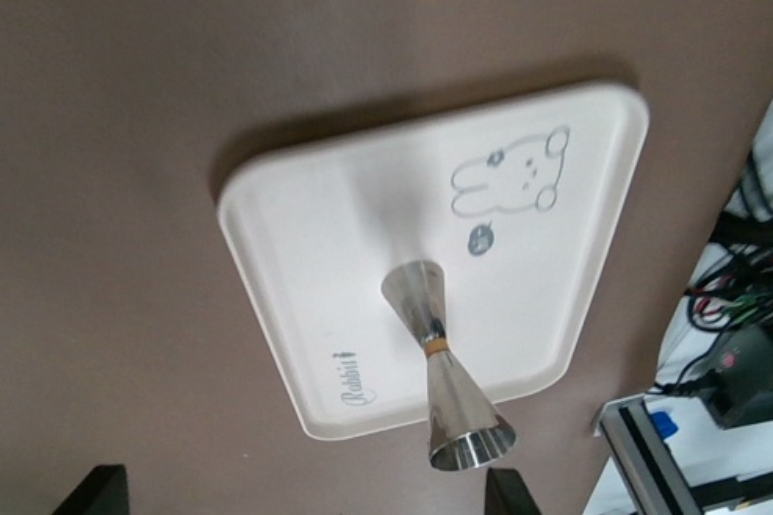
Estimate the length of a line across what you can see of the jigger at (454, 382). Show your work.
Physical span ≈ 12.5 cm
Edge pixels: (419, 260), (478, 466)
Span in the image = sqrt((478 - 419)^2 + (466 - 260)^2) = 214 px
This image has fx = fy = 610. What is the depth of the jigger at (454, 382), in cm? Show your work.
Depth = focal length * physical span / span in the image = 610 * 12.5 / 214 = 35.6 cm
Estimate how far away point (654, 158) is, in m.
0.34
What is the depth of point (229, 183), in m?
0.29
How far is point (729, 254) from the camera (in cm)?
44.1
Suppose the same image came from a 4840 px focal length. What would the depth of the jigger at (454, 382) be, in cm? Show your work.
Depth = focal length * physical span / span in the image = 4840 * 12.5 / 214 = 282.7 cm
